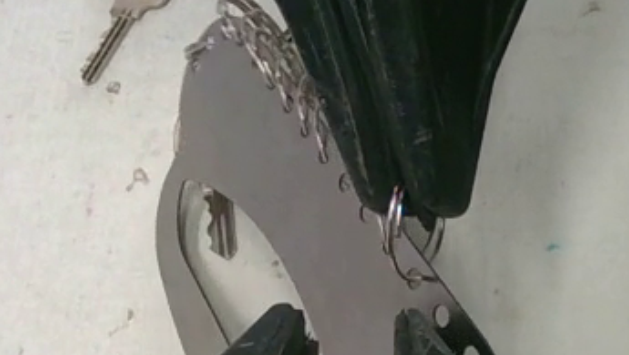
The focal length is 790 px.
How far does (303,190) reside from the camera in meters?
0.18

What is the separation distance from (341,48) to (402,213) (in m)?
0.03

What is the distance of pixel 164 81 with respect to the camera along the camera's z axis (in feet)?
0.88

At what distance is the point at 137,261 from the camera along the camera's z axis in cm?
24.1

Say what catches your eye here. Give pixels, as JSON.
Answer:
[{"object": "small ring", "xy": [411, 241]}]

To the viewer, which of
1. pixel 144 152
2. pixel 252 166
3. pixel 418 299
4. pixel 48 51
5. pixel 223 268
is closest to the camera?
pixel 418 299

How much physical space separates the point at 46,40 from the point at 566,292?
19.9 cm

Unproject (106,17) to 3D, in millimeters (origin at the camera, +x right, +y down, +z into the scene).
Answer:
(-72, -56, 287)

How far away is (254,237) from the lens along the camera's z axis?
0.764ft

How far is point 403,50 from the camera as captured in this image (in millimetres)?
126

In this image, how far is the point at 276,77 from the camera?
0.596ft

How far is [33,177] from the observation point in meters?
0.27

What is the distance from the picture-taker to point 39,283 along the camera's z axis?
247 millimetres

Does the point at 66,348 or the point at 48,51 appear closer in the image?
the point at 66,348

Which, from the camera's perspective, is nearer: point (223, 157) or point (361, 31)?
point (361, 31)

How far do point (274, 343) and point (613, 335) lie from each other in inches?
4.42

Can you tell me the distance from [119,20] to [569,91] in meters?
0.15

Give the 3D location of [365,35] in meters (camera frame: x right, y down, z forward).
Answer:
(0.008, -0.023, 0.128)
